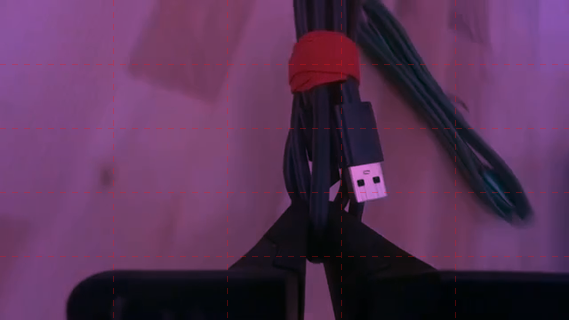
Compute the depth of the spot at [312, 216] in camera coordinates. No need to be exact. 4 inches
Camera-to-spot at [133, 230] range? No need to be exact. 5 inches
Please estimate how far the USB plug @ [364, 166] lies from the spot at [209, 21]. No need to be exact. 5 inches
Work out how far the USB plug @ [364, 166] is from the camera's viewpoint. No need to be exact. 4 inches
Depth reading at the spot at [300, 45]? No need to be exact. 4 inches
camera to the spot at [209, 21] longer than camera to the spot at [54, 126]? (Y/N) Y
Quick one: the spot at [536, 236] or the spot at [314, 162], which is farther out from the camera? the spot at [536, 236]
